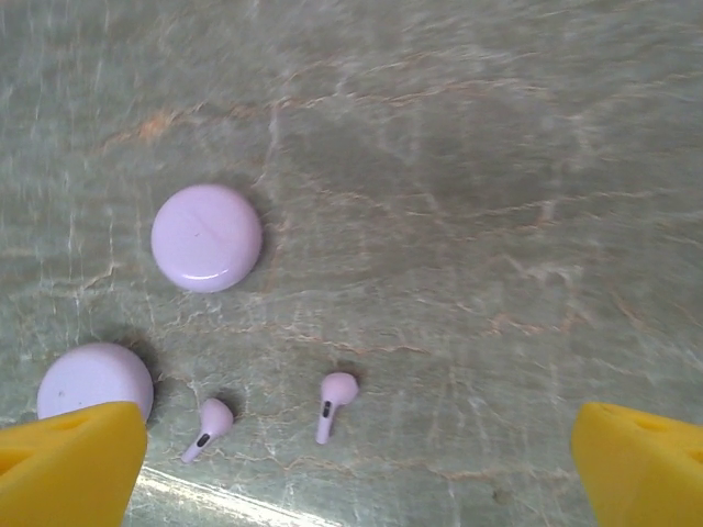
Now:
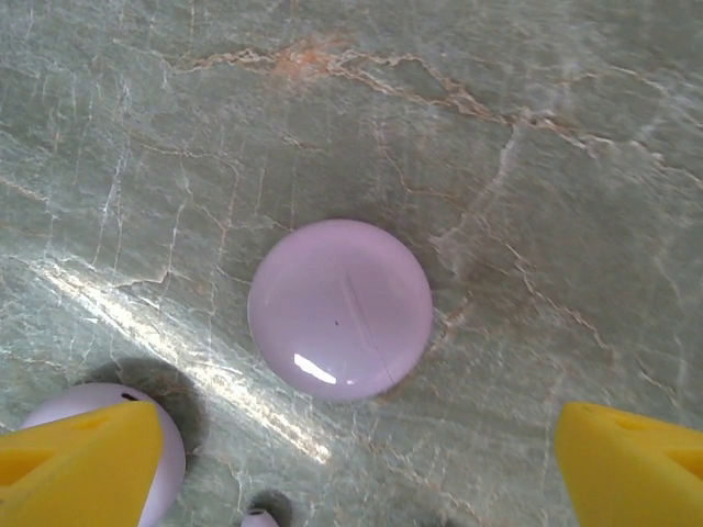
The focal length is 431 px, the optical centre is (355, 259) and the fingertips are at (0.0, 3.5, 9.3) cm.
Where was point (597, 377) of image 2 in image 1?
[383, 225]
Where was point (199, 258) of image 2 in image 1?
[128, 251]
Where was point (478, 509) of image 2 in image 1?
[353, 345]
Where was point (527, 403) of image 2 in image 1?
[349, 259]
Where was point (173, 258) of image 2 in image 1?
[113, 257]
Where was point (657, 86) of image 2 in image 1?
[333, 64]
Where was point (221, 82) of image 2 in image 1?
[113, 153]
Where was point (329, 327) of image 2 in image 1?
[194, 240]
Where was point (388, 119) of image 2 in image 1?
[205, 135]
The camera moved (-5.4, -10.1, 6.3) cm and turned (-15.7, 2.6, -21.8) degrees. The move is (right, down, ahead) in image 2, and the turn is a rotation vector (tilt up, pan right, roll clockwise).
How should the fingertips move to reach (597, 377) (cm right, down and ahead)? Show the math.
Same point in image 1: (383, 225)
Lens distortion: small
Corrected for the turn = (383, 225) rotated by (15.7, -2.6, 21.8) degrees = (399, 114)
Parallax in y = 114 − 377 = -263 px
Pixels from centre = 114 − 259 = -145 px
Depth = (focal length × move down − pixels from centre × move ahead) / parallax = (431 × (-10.1) − (-145) × 6.3) / (-263) = (-4353.1 − (-913.5)) / (-263) = -3439.6 / (-263) = 13.1 cm
Right of the camera = (x − centre x) × depth / focal length = (597 − 355) × 13.1 / 431 = 7.4 cm
Down from the camera = (y − centre y) × depth / focal length = (377 − 259) × 13.1 / 431 = 3.6 cm
Offset = (right, down, depth) − fingertips = (7.4, 3.6, 13.1) − (0.0, 3.5, 9.3) = (7.4, 0.1, 3.8) cm
Between the fingers? no
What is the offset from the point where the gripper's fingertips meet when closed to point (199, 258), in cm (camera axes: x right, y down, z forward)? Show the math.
Same point in image 1: (128, 251)
Lens distortion: small
Corrected for the turn = (128, 251) rotated by (15.7, -2.6, 21.8) degrees = (130, 32)
Parallax in y = 32 − 258 = -226 px
Pixels from centre = 32 − 259 = -227 px
Depth = (focal length × move down − pixels from centre × move ahead) / parallax = (431 × (-10.1) − (-227) × 6.3) / (-226) = (-4353.1 − (-1430.1)) / (-226) = -2923 / (-226) = 12.9 cm
Right of the camera = (x − centre x) × depth / focal length = (199 − 355) × 12.9 / 431 = -4.7 cm
Down from the camera = (y − centre y) × depth / focal length = (258 − 259) × 12.9 / 431 = 0.0 cm
Offset = (right, down, depth) − fingertips = (-4.7, 0.0, 12.9) − (0.0, 3.5, 9.3) = (-4.7, -3.5, 3.6) cm
Between the fingers? no
